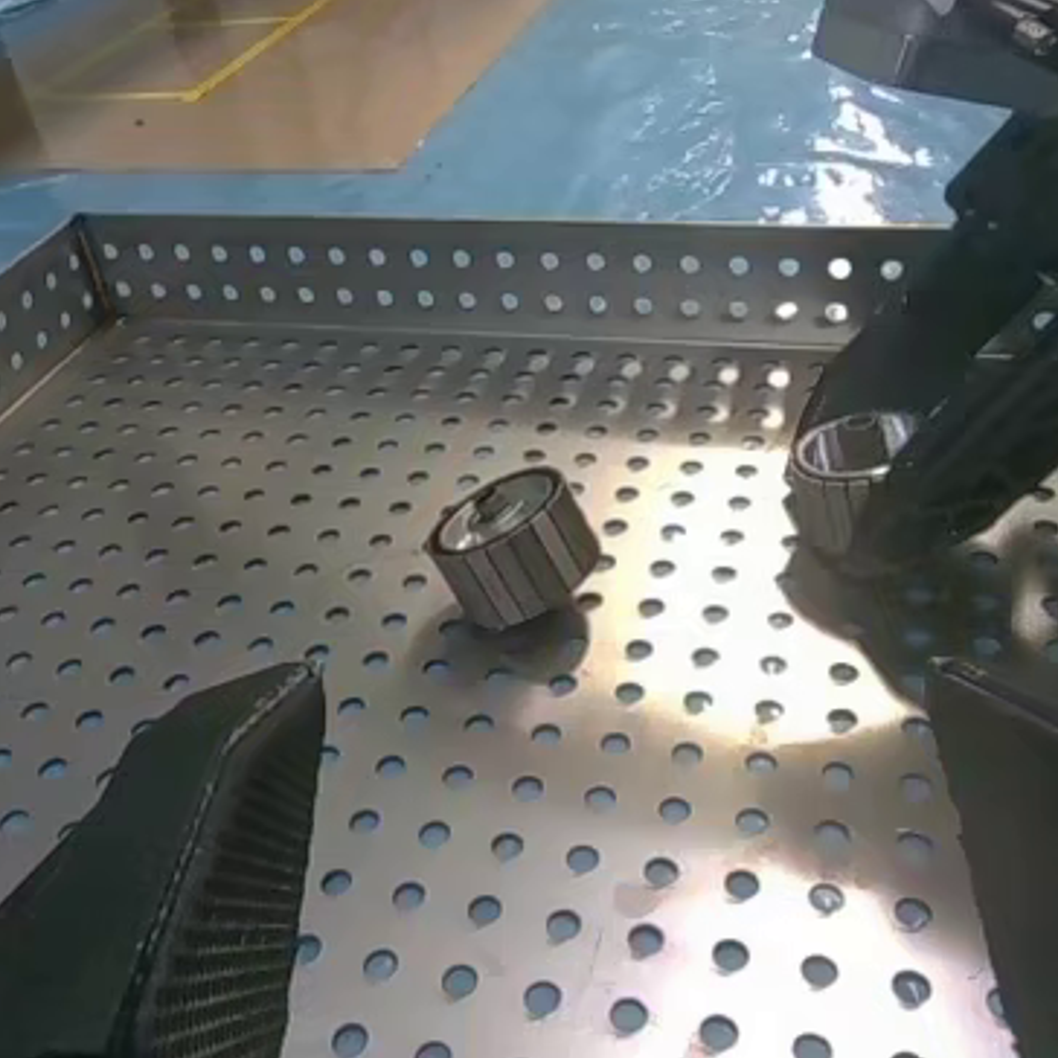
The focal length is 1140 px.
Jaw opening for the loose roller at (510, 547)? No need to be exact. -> roughly 3cm
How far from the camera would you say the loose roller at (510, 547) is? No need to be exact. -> I'd say 25cm.
